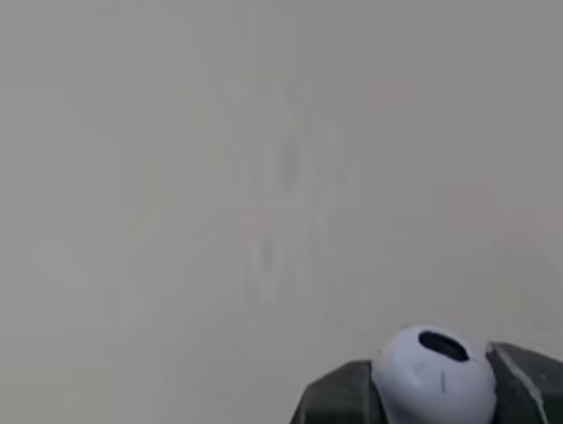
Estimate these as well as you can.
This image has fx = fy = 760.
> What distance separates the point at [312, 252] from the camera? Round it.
Roughly 14 cm.
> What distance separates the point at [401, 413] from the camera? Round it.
Roughly 9 cm.
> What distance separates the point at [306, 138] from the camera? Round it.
Roughly 15 cm.
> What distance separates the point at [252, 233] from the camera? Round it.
Roughly 14 cm.
